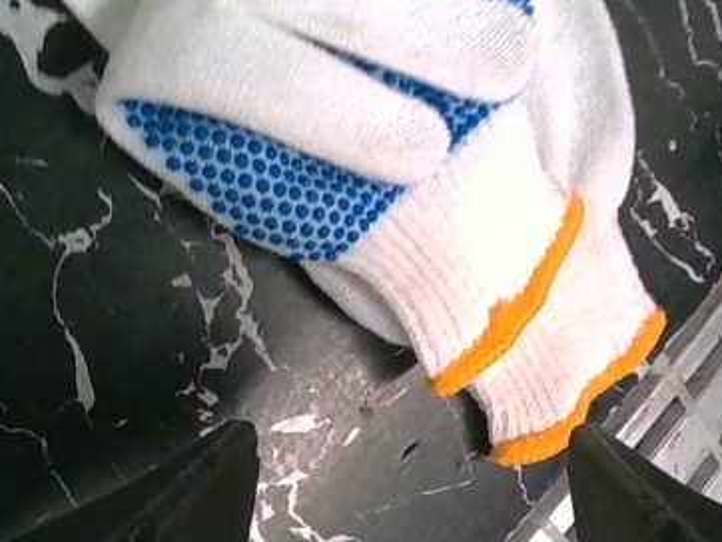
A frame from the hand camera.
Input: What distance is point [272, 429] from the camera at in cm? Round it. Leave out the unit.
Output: 20
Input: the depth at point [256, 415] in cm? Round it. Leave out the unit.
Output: 20
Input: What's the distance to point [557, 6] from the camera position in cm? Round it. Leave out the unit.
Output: 24
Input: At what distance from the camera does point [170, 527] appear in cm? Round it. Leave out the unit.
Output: 10
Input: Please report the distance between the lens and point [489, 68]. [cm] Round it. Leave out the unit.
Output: 20
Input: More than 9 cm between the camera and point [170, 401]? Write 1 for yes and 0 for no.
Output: 1
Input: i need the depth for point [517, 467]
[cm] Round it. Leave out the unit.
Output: 24
